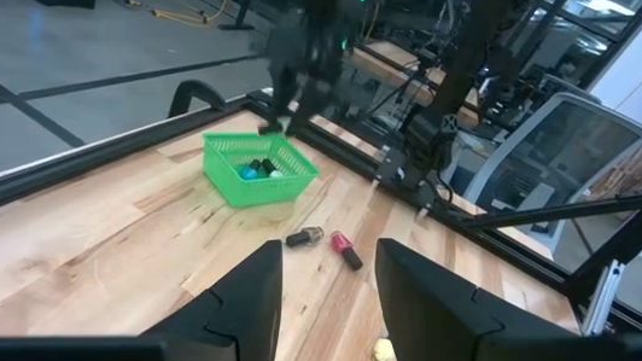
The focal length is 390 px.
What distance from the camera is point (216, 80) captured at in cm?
321.2

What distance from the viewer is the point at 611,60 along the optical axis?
3.21 meters

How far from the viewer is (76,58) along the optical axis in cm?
249.8

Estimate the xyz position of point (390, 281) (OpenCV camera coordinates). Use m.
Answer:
(0.016, 0.024, 0.094)

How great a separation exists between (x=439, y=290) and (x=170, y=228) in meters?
0.42

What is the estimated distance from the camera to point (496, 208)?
74.84 inches

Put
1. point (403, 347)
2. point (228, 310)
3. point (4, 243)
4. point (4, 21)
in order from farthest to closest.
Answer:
point (4, 21) → point (4, 243) → point (403, 347) → point (228, 310)

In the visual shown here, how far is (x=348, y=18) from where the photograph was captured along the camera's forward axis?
468 millimetres

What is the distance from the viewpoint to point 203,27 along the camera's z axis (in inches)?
165.91

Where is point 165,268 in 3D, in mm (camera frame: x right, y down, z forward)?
(-163, 93, 400)

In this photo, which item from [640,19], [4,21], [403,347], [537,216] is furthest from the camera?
[640,19]

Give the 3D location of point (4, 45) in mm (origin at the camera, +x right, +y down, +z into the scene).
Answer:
(-1911, -817, 2228)

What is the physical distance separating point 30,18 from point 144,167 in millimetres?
3058

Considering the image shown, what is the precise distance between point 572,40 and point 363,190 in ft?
11.29

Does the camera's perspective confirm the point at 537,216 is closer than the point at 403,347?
No

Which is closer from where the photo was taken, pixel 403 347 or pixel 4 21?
pixel 403 347

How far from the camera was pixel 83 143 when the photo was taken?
6.048ft

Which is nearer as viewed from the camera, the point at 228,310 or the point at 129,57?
the point at 228,310

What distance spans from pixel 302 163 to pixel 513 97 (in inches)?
99.95

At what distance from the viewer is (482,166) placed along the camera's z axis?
1825 mm

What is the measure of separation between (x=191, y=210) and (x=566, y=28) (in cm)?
383.2

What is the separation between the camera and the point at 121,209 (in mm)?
438

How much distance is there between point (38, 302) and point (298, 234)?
299 millimetres
